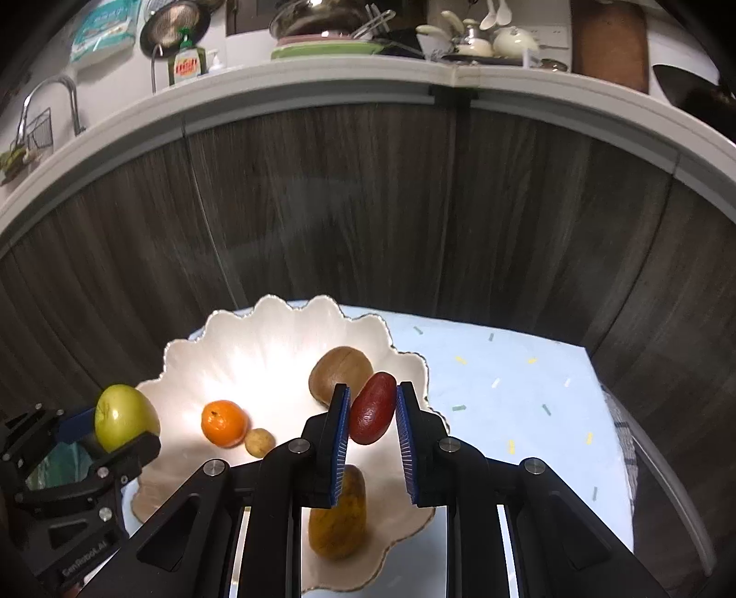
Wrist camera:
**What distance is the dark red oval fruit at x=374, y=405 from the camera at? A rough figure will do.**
11 centimeters.

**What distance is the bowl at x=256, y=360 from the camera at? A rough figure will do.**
29 centimeters.

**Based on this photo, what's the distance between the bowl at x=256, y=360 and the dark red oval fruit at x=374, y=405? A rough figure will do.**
22 centimeters.

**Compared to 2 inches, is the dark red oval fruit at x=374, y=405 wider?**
No.

